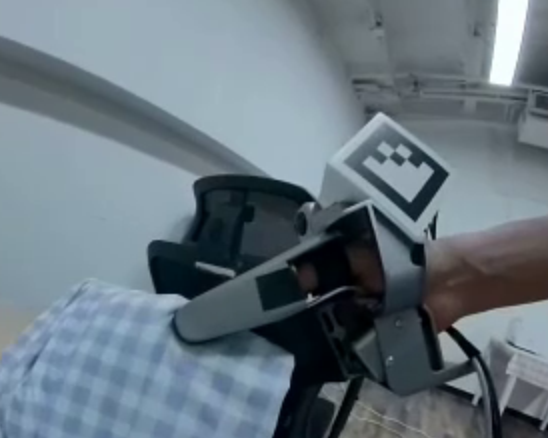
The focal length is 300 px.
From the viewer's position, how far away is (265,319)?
0.506 ft

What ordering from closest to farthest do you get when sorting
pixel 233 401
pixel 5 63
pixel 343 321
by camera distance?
pixel 233 401 < pixel 343 321 < pixel 5 63

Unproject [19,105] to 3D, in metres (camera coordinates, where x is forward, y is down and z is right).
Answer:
(0.813, -0.461, -0.825)

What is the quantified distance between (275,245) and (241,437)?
0.49 metres

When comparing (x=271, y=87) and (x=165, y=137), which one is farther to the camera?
(x=271, y=87)

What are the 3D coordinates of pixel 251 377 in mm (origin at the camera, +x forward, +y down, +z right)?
(150, 84, -8)

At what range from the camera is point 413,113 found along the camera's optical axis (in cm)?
399.1

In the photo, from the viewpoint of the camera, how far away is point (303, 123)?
247.9 cm

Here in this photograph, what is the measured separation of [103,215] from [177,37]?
872 mm

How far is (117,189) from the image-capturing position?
1208 millimetres

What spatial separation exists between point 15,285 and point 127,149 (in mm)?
752

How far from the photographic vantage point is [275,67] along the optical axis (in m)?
2.05

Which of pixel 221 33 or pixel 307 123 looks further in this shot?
pixel 307 123

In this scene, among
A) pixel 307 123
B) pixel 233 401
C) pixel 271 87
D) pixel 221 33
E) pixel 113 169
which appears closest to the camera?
pixel 233 401

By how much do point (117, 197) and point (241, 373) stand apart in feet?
4.13

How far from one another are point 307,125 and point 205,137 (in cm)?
122.7

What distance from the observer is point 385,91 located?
3.66 metres

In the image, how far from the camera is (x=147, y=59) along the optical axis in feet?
3.77

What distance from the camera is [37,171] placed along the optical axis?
88.5 centimetres

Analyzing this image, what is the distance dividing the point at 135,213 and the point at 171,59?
0.71 metres

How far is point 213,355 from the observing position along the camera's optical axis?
0.505 feet

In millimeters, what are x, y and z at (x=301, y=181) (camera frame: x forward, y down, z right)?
(2533, -298, 213)

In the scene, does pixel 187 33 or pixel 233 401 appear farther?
pixel 187 33
